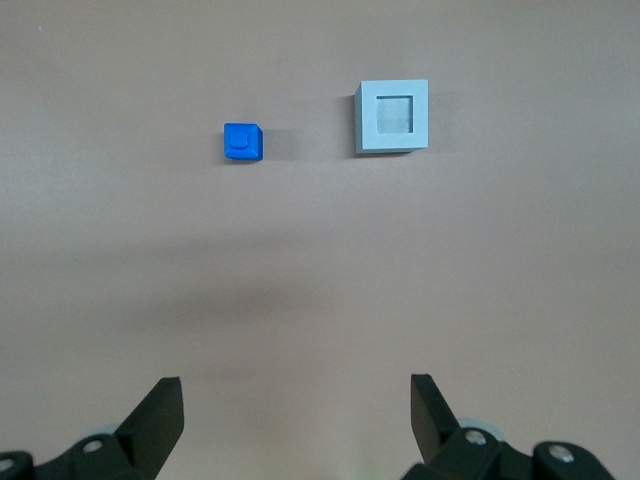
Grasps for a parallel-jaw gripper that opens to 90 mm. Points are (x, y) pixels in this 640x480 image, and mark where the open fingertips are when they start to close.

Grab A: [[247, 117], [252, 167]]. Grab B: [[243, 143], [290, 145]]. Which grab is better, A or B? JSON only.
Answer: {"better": "A", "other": "finger_hits_object"}

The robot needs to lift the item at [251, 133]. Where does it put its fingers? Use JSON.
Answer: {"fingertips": [[220, 141], [267, 143]]}

